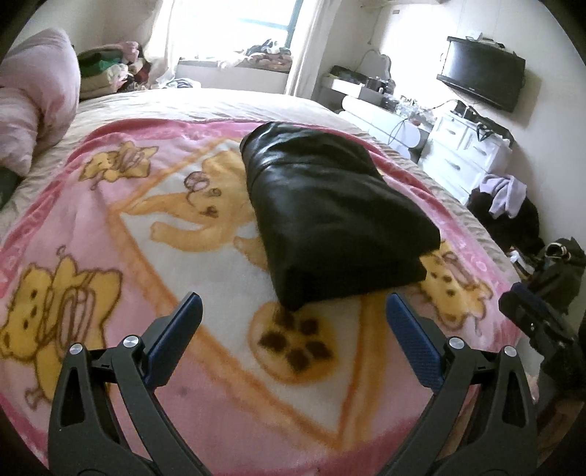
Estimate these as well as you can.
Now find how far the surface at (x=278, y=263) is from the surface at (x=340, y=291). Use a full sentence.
The Euclidean distance from the surface at (x=340, y=291) to the surface at (x=278, y=263) measures 8.4 centimeters.

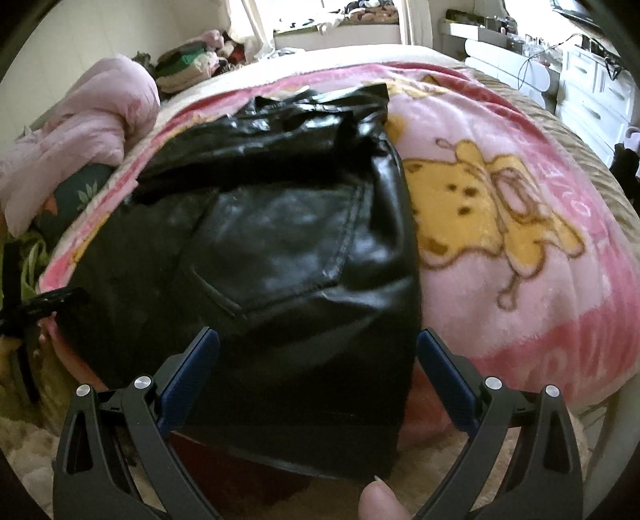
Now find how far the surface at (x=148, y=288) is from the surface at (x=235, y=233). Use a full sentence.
The Euclidean distance from the surface at (x=235, y=233) to the surface at (x=148, y=288) measures 10.3 centimeters.

